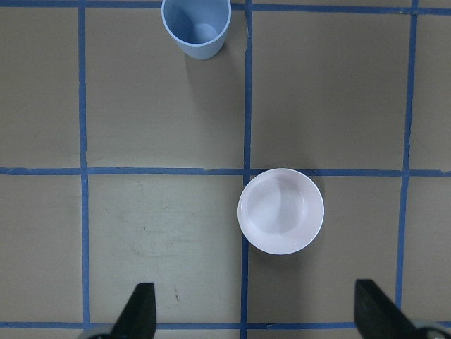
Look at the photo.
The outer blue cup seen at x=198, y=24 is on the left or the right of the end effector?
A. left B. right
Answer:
A. left
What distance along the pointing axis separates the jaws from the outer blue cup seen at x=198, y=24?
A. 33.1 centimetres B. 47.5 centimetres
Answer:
A. 33.1 centimetres
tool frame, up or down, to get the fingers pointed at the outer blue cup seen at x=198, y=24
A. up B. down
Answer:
A. up
